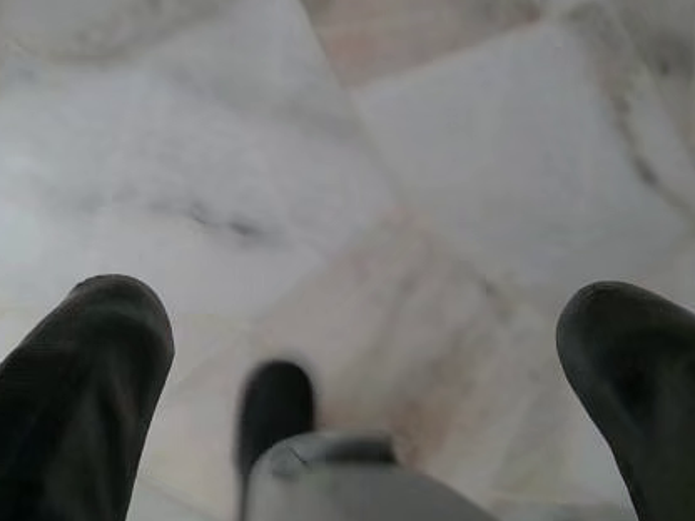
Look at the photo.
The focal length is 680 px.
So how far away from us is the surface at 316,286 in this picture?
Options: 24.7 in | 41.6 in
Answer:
24.7 in
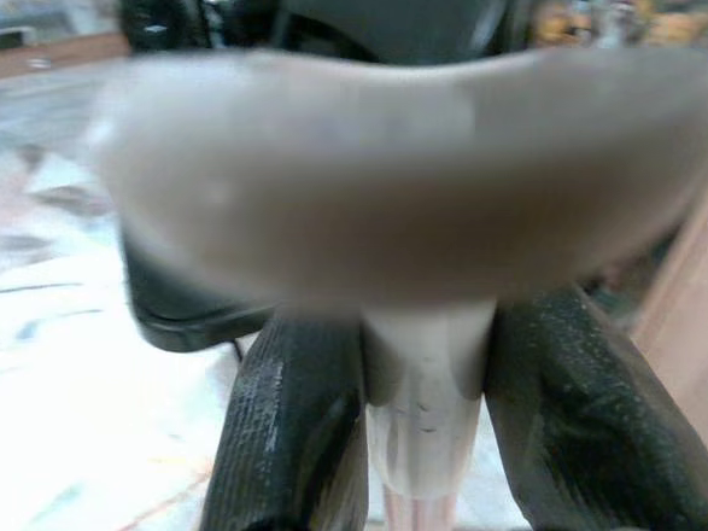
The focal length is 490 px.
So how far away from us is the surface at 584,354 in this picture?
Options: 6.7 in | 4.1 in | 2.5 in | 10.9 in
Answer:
2.5 in
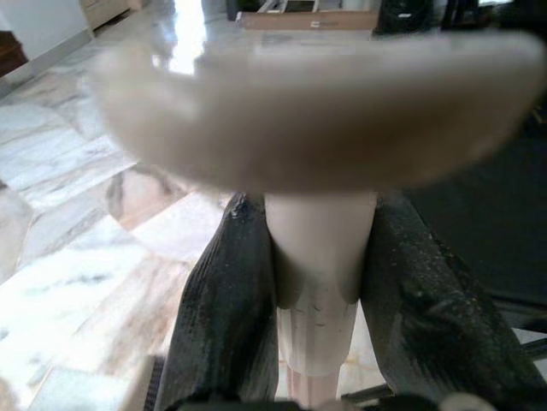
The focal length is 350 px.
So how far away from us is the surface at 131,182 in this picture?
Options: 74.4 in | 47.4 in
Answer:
47.4 in
